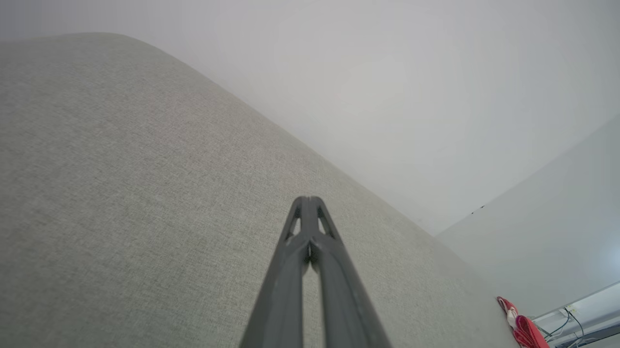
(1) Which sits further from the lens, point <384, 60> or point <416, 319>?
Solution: Farther: point <384, 60>
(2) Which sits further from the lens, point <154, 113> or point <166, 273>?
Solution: Farther: point <154, 113>
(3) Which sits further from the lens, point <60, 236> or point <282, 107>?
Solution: Farther: point <282, 107>
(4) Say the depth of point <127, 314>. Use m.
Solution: 0.147 m, roughly.
